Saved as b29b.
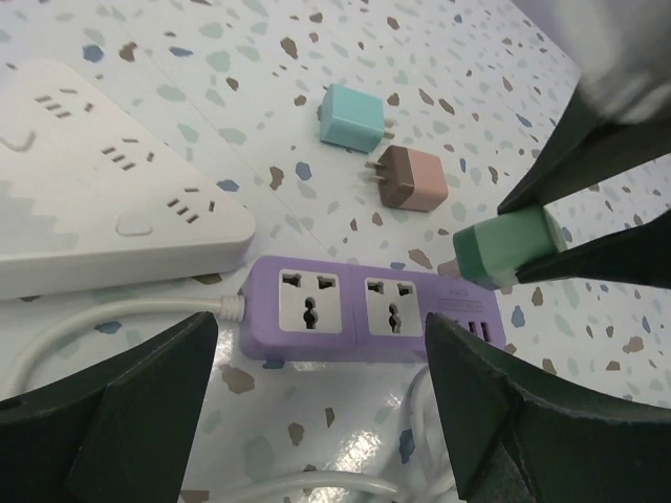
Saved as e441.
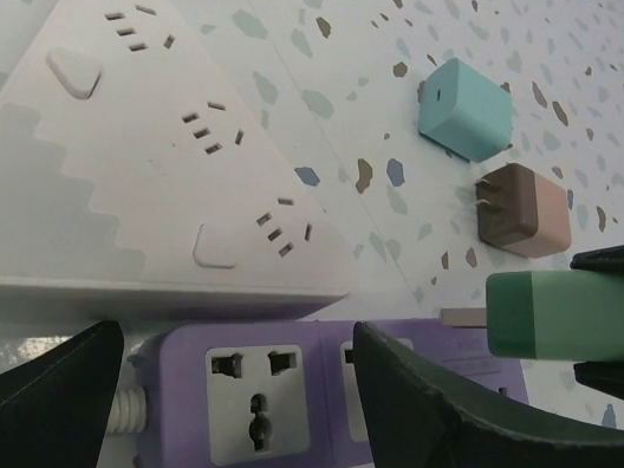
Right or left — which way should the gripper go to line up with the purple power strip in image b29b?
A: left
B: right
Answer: B
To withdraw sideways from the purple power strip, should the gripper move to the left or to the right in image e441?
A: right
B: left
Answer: A
